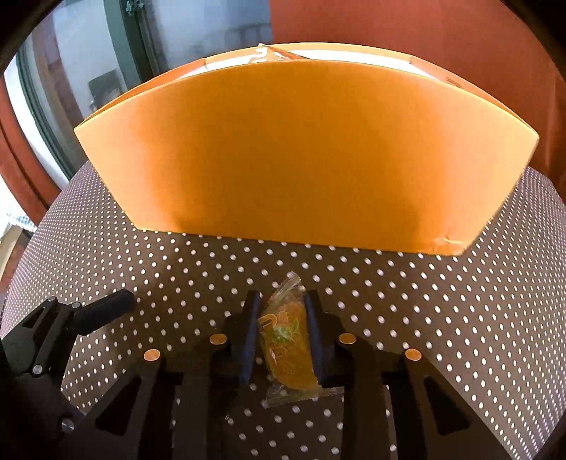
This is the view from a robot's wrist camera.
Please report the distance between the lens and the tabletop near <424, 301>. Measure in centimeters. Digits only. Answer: 10.9
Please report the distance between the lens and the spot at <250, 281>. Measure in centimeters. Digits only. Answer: 13.1
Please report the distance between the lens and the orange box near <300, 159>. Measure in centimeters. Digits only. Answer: 8.8
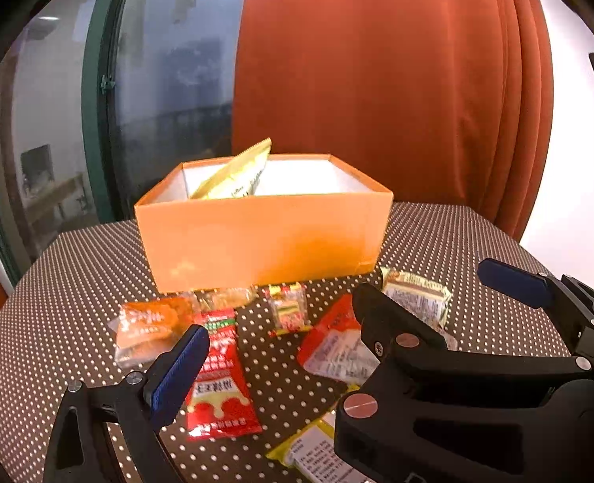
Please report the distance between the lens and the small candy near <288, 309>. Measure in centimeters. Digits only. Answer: 22.0
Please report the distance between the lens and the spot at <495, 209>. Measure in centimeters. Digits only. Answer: 51.1
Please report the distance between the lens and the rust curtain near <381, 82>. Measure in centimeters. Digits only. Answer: 39.7
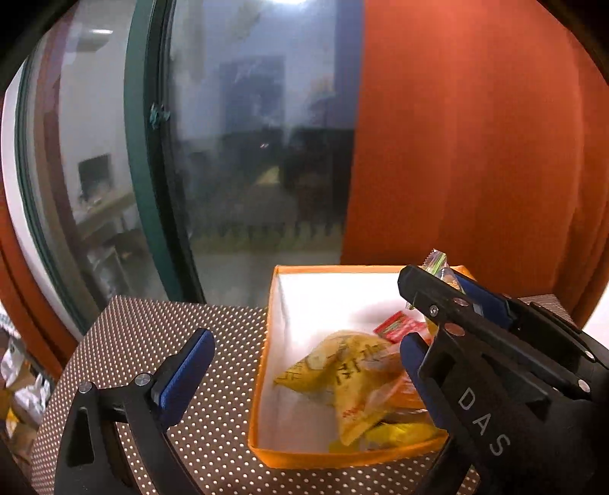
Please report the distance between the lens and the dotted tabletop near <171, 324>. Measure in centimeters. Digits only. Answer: 36.0
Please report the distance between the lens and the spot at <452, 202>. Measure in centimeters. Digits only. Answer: 28.4
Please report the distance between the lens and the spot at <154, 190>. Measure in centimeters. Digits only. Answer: 39.8
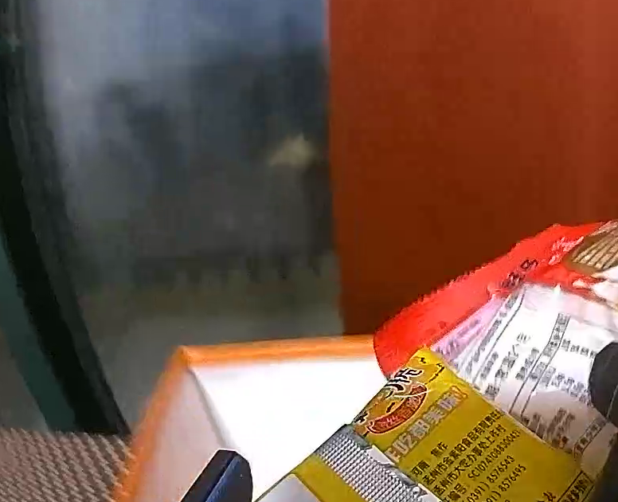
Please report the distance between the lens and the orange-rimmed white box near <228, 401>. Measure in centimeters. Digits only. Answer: 29.1
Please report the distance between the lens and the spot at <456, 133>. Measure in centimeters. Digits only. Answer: 23.8
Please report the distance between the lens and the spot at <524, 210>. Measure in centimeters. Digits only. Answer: 25.1
